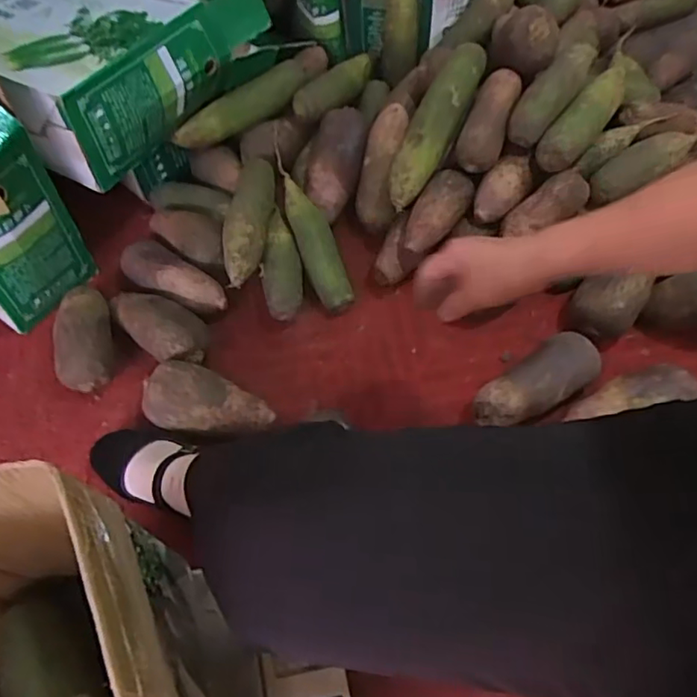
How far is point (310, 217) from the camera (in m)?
0.811
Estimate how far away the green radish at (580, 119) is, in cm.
79.9
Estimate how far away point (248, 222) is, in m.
0.788
